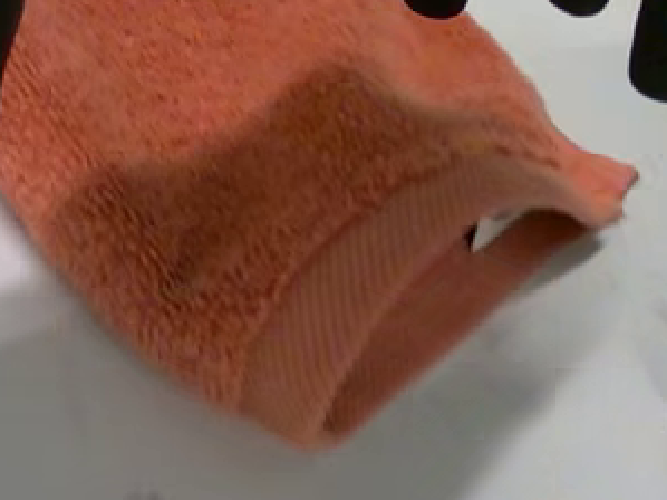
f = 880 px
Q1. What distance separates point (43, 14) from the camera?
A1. 20.3 centimetres

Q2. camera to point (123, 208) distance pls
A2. 17.4 centimetres

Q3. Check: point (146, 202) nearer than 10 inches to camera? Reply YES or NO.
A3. YES

